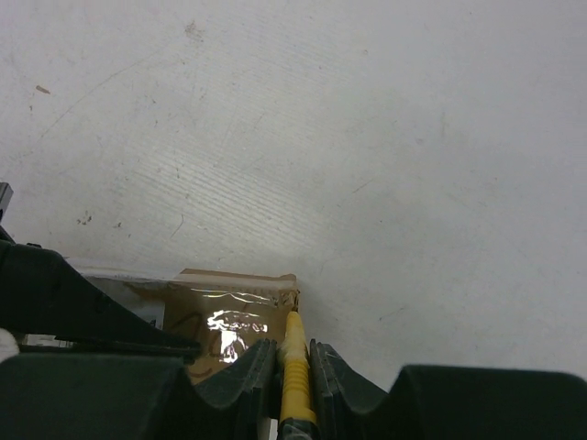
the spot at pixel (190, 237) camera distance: 10.6 in
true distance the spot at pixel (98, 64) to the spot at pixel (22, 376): 12.0 in
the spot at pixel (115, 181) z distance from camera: 10.7 in
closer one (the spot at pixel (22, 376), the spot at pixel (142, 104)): the spot at pixel (22, 376)
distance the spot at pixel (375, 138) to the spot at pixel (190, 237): 6.2 in
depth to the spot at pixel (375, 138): 10.7 in
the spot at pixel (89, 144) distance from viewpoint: 10.8 in
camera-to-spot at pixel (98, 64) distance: 10.9 in
